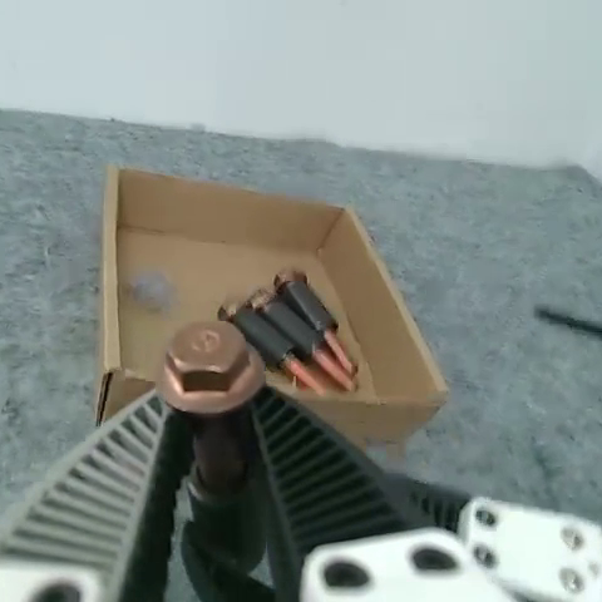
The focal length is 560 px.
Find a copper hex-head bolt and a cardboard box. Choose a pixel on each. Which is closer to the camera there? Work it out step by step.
Copper hex-head bolt: pixel (211, 375), depth ≈ 10.9 cm
Cardboard box: pixel (220, 238), depth ≈ 40.6 cm
Compare the depths: 10.9 < 40.6
Answer: copper hex-head bolt
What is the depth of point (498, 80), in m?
0.62
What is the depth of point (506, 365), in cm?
38.7
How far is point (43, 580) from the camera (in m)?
0.07
